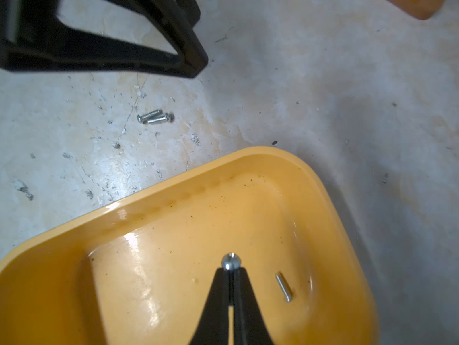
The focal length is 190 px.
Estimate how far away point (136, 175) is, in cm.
20.4
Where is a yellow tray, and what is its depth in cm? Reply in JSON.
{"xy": [241, 157], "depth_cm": 14.0}
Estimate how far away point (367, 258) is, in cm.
19.9
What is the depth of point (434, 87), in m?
0.231
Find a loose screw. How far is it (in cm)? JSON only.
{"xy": [283, 287], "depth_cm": 18.6}
